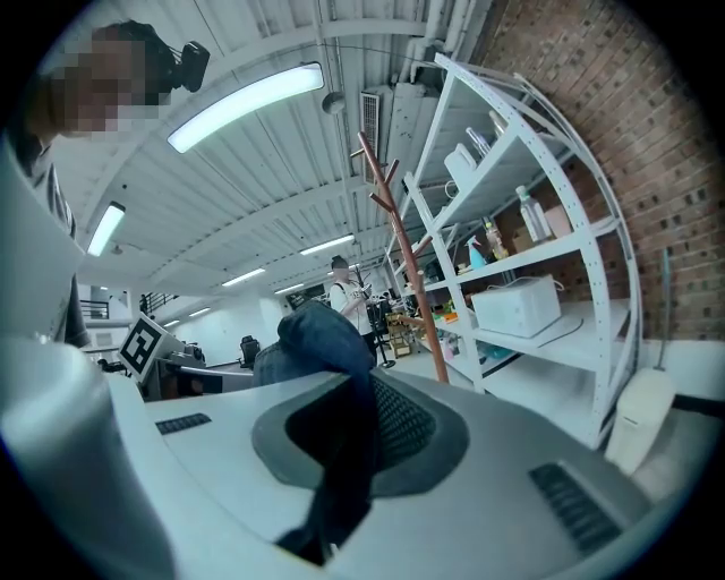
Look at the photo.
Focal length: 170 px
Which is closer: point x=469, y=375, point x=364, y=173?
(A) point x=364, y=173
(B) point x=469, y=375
B
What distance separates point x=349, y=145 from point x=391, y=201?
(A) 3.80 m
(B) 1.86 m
B
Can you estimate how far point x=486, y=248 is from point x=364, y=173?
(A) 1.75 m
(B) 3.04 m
A
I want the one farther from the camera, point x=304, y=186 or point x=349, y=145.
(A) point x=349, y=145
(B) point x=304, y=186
B
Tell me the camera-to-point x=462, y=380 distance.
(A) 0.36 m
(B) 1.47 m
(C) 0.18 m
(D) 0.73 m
B
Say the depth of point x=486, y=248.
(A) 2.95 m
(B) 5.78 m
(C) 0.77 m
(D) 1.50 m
D
